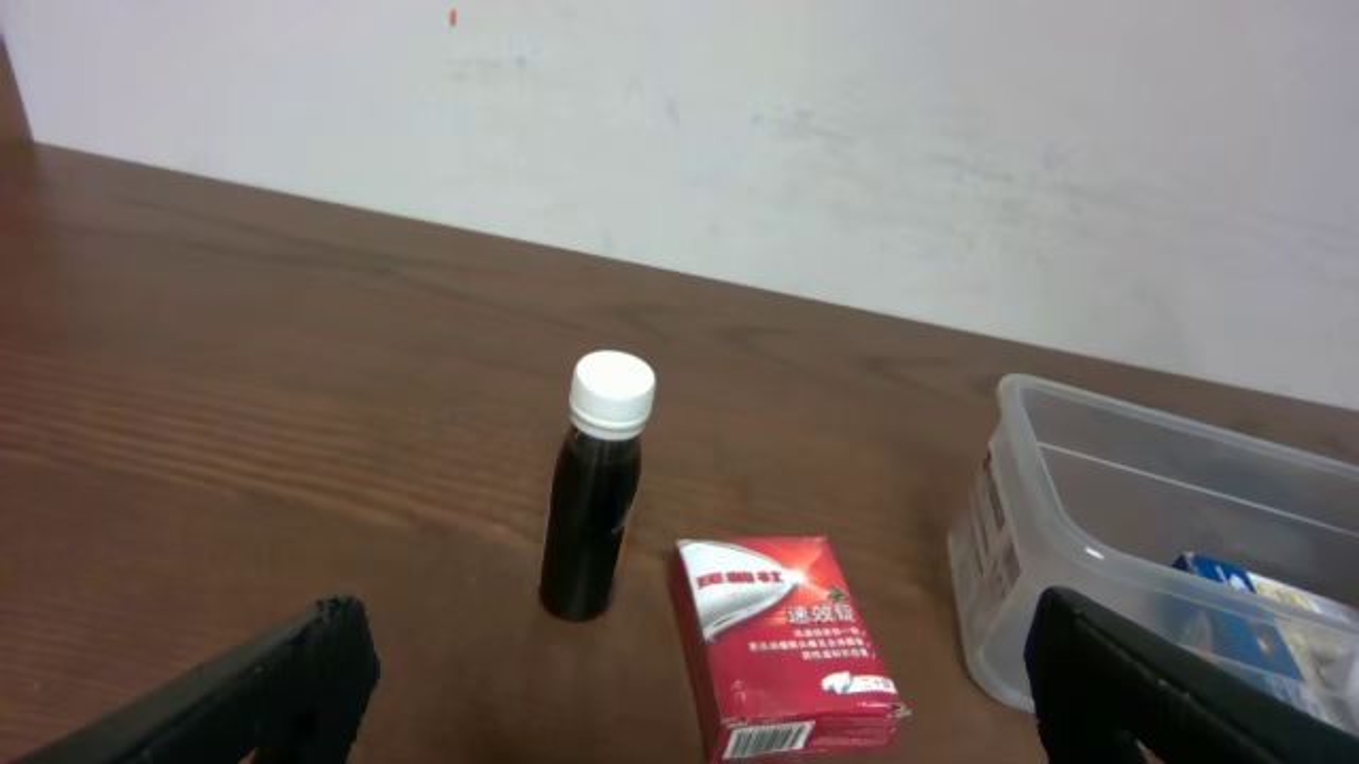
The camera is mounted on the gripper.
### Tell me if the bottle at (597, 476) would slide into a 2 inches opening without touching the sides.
yes

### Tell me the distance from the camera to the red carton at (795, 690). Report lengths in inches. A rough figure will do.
About 10 inches.

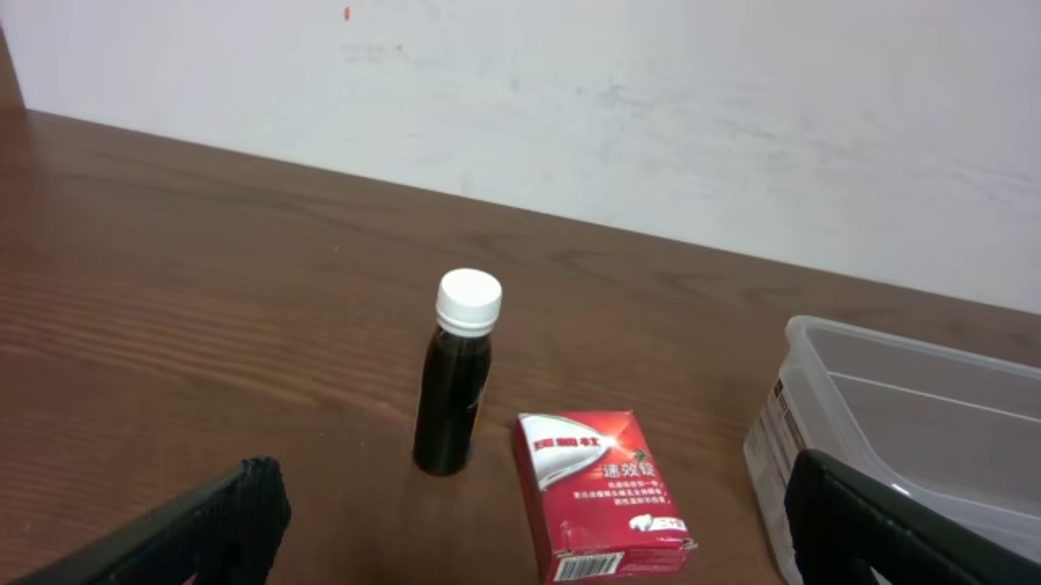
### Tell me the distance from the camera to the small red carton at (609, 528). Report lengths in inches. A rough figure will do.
About 10 inches.

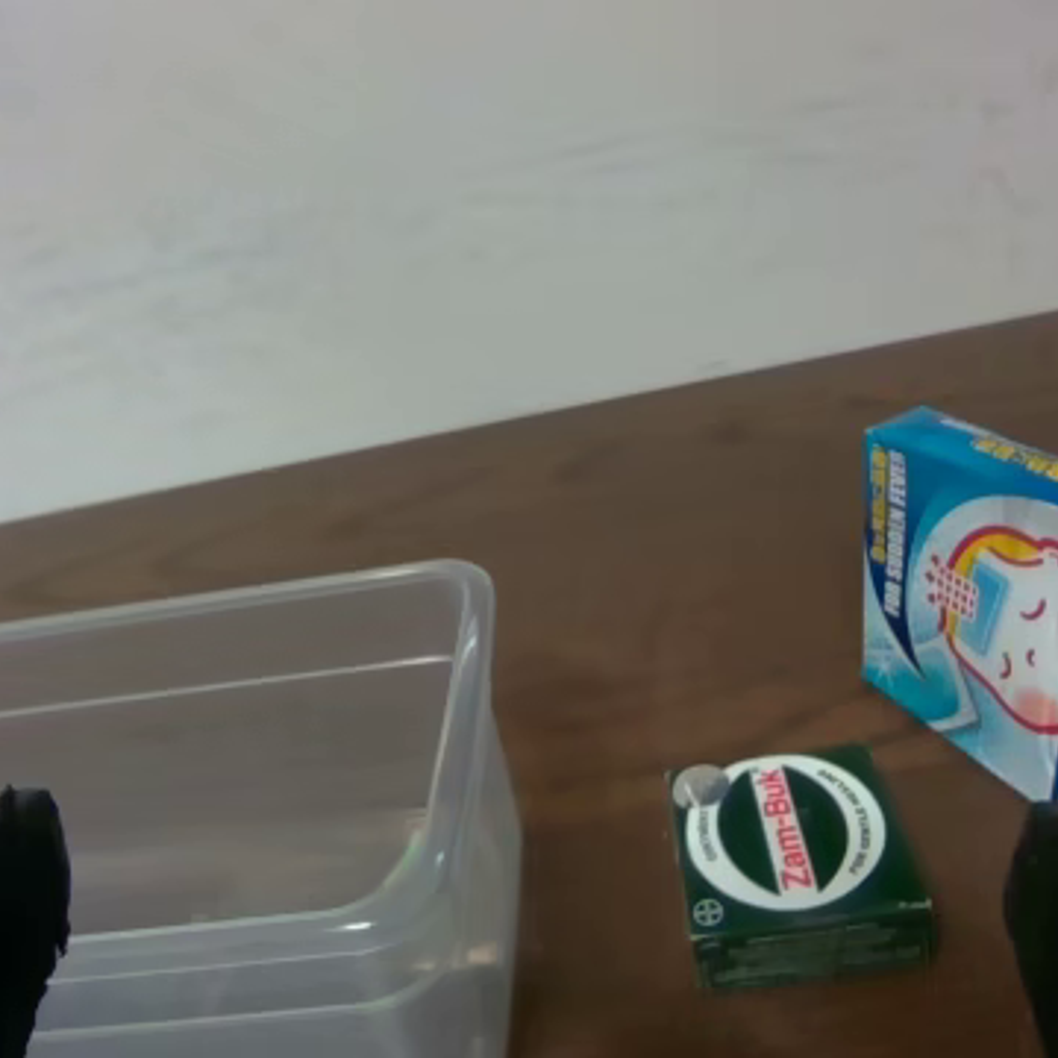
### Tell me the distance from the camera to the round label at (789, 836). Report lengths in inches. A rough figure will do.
About 11 inches.

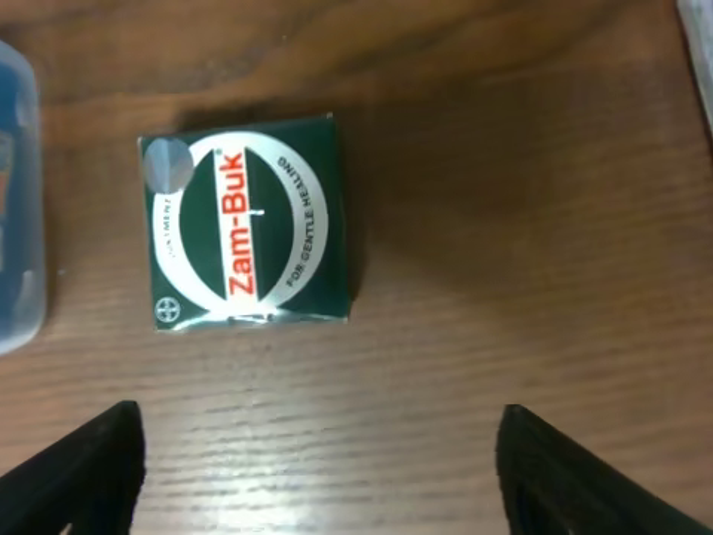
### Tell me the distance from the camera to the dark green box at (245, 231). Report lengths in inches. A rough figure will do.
About 6 inches.

